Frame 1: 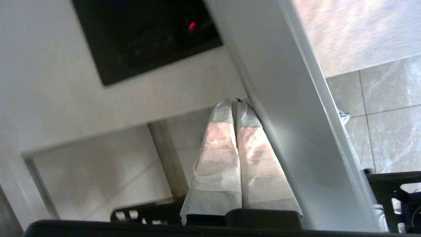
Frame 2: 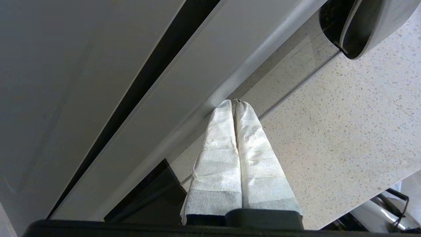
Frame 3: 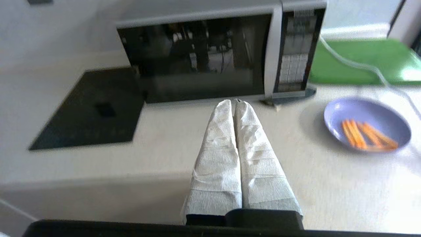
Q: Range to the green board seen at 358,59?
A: 75.2 cm
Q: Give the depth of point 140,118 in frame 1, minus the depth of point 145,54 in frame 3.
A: -9.6 cm
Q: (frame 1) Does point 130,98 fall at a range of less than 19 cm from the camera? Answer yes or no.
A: No
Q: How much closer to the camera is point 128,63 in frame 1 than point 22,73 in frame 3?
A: 54.6 cm
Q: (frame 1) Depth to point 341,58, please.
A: 31.9 cm
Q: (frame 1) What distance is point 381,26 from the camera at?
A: 29.2 cm
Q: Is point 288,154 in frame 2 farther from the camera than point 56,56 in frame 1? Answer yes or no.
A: No
